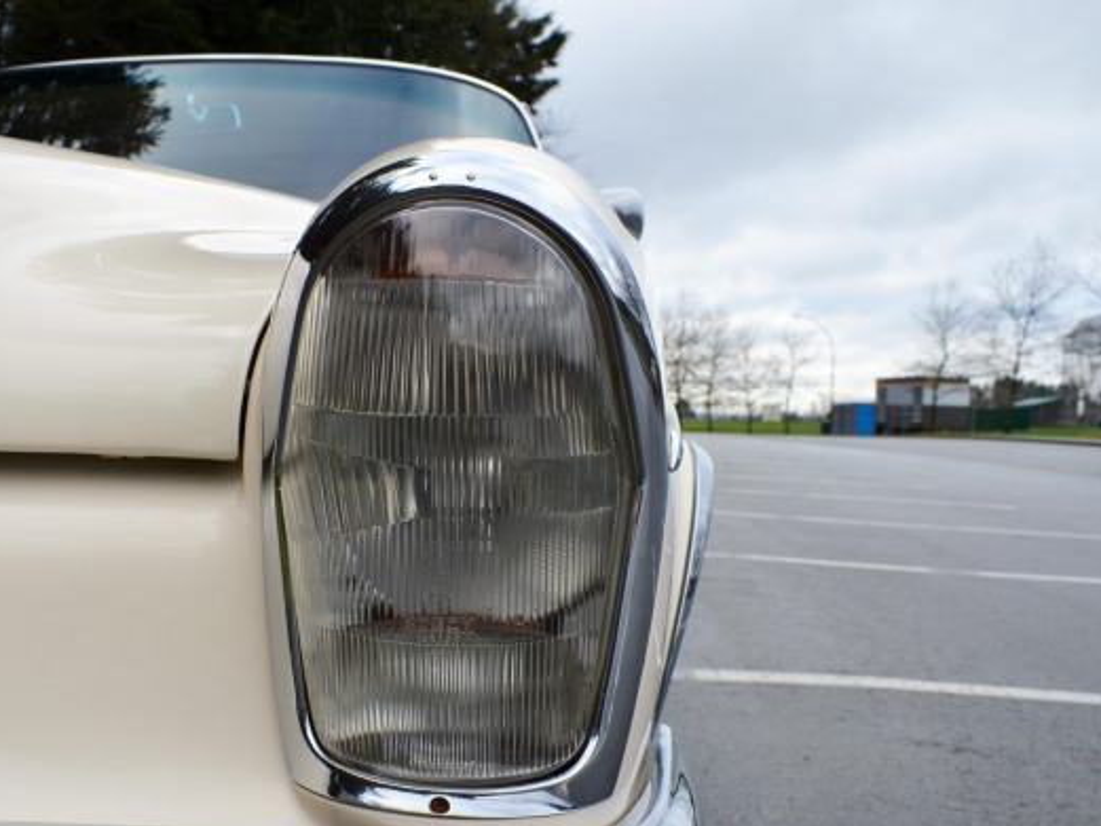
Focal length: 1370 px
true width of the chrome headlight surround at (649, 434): 24 centimeters
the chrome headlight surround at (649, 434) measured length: 41 centimeters
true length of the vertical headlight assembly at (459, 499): 37 centimeters
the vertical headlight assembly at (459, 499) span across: 22 centimeters
